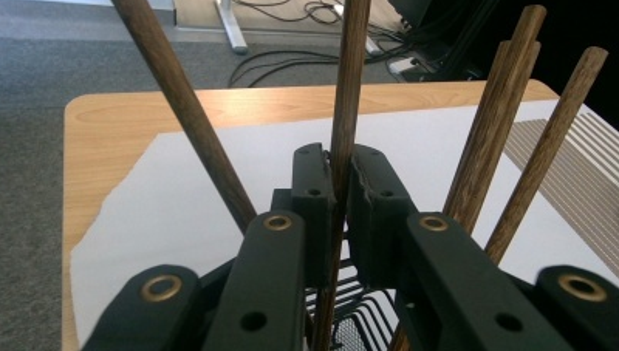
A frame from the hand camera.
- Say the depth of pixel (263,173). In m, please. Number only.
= 0.31
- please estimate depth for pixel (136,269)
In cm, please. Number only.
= 23
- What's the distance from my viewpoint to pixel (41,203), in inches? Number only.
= 35
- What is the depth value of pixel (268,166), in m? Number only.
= 0.32
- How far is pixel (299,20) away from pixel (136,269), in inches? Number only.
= 76
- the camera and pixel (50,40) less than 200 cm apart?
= yes
